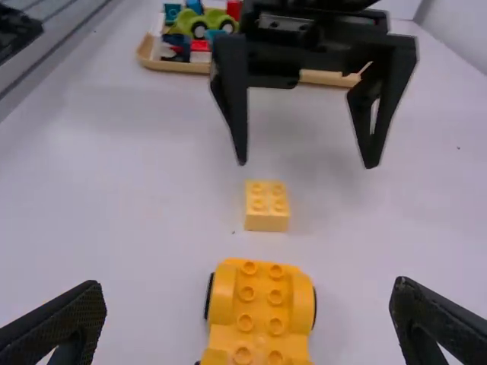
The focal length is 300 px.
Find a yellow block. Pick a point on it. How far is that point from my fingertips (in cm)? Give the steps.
Where the fingertips would meet: pixel (246, 295), depth ≈ 9.5 cm
Yellow block: pixel (268, 213), depth ≈ 21.5 cm
Forward = object depth − fingertip depth = 21.5 − 9.5 = 12.0 cm
Right of the fingertips ≈ 1.6 cm
Down from the fingertips ≈ -1.5 cm
Straight-line distance = √(forward² + right² + down²) = √(12.0² + 1.6² + (-1.5)²) = 12.2 cm
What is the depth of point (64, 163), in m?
0.260
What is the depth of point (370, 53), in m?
0.206
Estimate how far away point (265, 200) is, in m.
0.223
